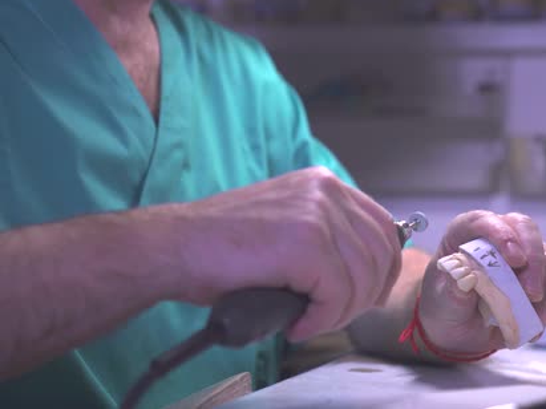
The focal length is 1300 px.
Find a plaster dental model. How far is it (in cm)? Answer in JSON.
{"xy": [494, 291], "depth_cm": 69.7}
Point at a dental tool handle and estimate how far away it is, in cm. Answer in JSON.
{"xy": [263, 310], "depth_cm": 57.9}
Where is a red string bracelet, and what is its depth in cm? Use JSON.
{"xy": [431, 345], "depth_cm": 77.4}
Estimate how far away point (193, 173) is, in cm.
88.2
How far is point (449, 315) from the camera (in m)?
0.74
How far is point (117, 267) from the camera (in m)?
0.61
